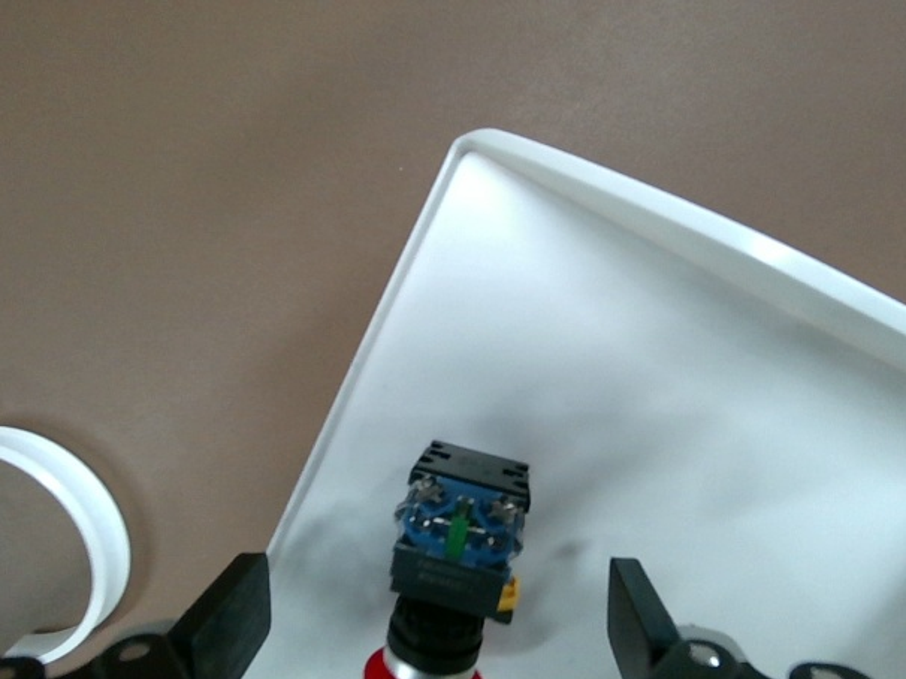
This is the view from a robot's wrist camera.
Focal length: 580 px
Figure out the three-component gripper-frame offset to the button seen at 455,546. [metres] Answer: 0.003 metres right; 0.007 metres up; 0.002 metres forward.
